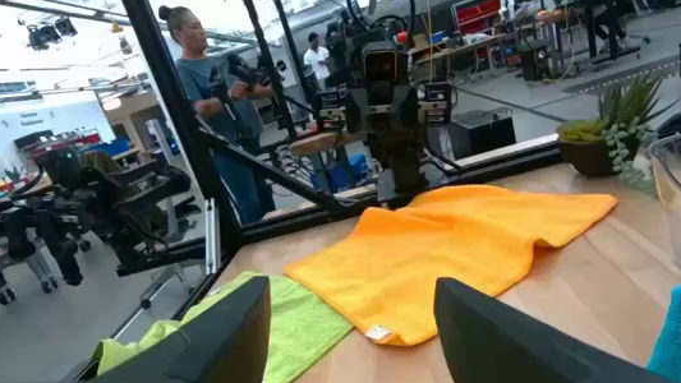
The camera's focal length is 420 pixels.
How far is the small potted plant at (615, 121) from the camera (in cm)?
59.5
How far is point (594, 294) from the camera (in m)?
0.37
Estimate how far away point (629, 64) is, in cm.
422.9
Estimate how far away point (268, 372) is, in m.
0.41
